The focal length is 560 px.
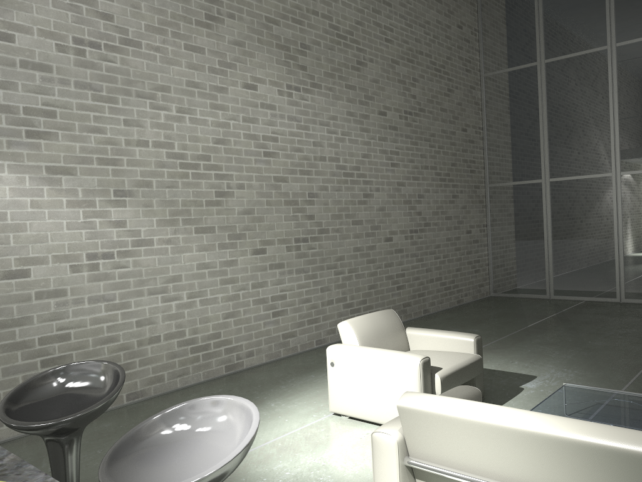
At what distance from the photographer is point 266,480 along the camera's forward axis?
321cm

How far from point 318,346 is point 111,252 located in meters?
2.83

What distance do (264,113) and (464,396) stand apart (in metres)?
4.07

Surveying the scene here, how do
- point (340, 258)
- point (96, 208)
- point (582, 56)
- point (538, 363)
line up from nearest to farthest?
1. point (96, 208)
2. point (538, 363)
3. point (340, 258)
4. point (582, 56)

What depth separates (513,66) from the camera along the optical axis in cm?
964

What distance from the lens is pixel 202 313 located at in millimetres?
5369

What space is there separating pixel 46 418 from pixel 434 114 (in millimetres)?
7808

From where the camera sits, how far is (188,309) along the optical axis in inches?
207

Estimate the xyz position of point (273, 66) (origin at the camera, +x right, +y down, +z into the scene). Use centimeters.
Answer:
(-52, -193, 616)

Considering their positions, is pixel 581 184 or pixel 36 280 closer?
pixel 36 280

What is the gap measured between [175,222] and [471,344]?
283cm

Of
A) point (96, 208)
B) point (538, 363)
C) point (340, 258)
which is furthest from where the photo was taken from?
point (340, 258)

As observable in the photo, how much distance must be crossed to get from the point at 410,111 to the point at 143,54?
14.5 ft

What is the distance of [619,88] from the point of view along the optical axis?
8.57 meters

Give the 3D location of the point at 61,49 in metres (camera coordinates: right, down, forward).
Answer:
(-2.06, -1.52, 4.41)

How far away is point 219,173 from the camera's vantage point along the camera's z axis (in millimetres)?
5558

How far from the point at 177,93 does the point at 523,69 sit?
6.66 m

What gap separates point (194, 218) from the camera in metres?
5.32

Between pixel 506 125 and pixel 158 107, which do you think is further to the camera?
pixel 506 125

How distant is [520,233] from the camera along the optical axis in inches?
383

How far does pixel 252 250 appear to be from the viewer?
19.3ft

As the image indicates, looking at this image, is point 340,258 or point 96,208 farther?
point 340,258

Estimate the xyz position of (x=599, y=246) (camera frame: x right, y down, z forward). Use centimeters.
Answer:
(445, 9, 888)
